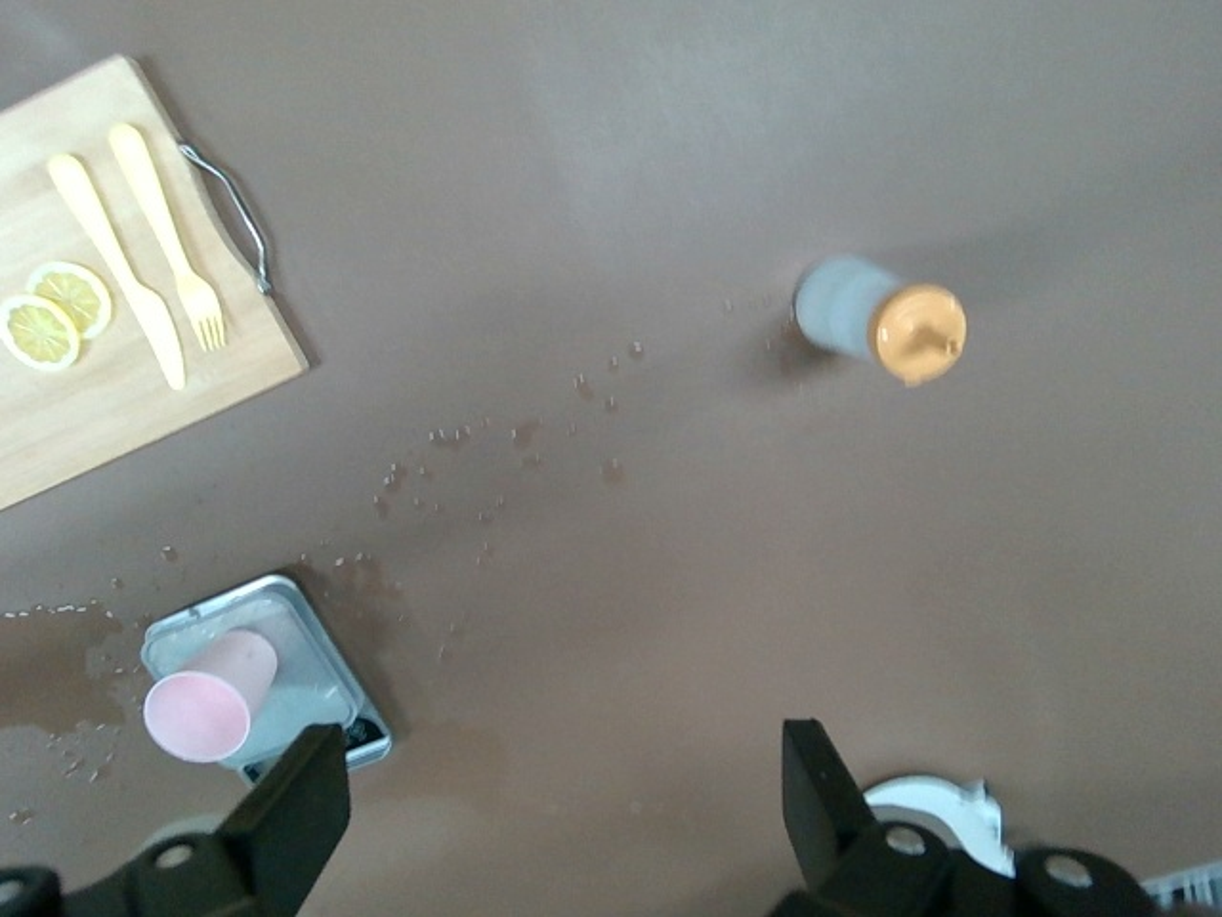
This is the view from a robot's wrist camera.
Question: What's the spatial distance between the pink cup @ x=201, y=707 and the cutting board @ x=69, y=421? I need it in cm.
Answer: 25

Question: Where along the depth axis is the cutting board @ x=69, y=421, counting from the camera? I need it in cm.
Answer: 58

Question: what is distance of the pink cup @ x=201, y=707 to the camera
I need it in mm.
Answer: 535

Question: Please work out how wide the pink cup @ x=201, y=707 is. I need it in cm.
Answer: 7

